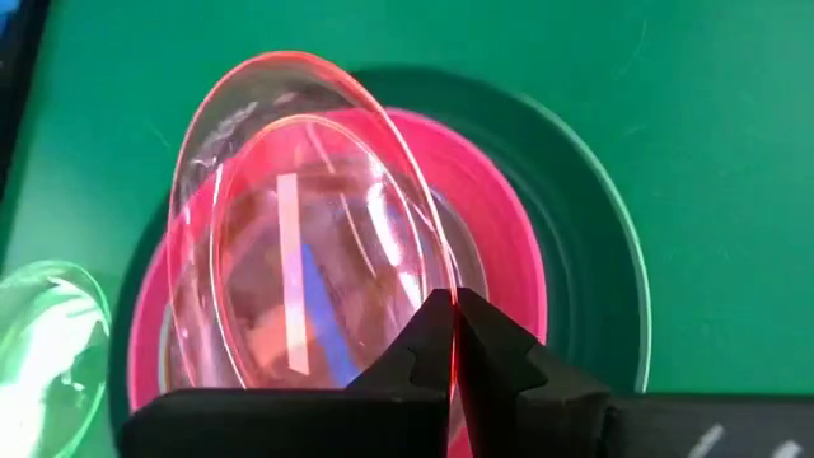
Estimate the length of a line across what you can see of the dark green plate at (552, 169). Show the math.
True size ≈ 15.8 cm
Edges: (444, 73), (649, 358)
Size in the image = √((649 - 444)² + (358 - 73)²) = 351 px
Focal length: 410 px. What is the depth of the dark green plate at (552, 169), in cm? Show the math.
Depth = focal length · true size / size in the image = 410 · 15.8 / 351 = 18.5 cm
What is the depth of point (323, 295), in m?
0.14
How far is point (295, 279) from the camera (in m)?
0.15
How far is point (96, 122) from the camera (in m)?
0.36
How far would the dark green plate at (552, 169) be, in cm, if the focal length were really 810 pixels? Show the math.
Depth = focal length · true size / size in the image = 810 · 15.8 / 351 = 36.5 cm
